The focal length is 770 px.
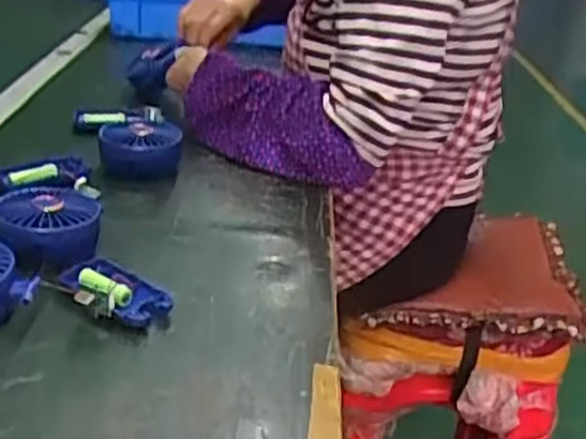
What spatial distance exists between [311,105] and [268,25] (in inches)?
17.11

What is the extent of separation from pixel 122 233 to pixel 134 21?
23.42 inches

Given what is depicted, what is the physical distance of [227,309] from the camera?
597 mm

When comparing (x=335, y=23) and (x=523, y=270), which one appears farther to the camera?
(x=523, y=270)

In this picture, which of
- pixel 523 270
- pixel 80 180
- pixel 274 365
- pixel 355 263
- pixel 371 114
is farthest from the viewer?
pixel 523 270

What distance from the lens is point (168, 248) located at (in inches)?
26.20

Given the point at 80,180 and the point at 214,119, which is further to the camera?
the point at 214,119

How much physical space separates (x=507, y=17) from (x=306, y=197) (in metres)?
0.34

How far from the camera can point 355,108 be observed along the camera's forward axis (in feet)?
2.58

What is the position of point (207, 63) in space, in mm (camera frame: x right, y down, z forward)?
(-92, -167, 824)

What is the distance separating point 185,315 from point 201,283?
0.05 meters

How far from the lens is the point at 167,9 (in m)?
1.09

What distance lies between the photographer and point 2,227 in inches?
23.55

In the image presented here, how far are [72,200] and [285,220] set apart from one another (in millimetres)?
204

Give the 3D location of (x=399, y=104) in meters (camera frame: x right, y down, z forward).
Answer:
(0.111, -0.121, 0.814)

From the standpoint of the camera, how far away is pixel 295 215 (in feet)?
2.46

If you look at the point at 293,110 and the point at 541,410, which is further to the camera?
the point at 541,410

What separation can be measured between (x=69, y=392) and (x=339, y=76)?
45.1cm

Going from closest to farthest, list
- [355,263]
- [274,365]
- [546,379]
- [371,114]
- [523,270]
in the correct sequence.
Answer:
[274,365], [371,114], [355,263], [546,379], [523,270]

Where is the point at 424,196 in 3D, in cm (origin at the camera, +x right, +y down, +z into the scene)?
(16.2, -2.8, 95.6)

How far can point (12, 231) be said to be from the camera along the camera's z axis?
0.60m

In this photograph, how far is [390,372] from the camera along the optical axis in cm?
102.8

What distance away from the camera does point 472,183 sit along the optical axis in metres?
0.99
